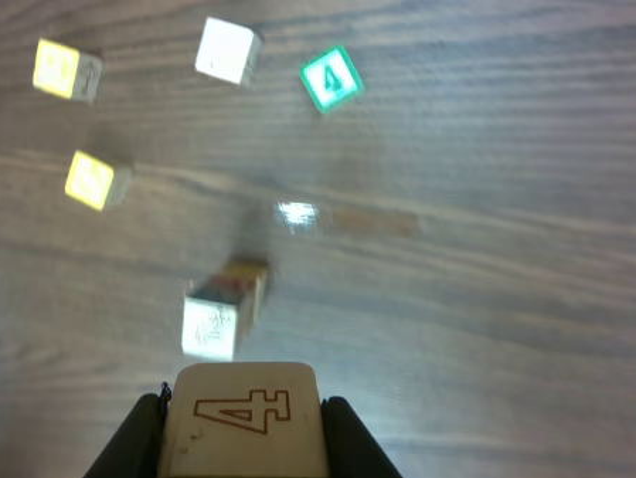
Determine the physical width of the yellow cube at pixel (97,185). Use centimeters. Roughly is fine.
4 centimetres
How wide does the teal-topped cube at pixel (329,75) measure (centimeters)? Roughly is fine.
3 centimetres
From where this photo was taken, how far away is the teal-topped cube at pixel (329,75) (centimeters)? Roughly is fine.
27 centimetres
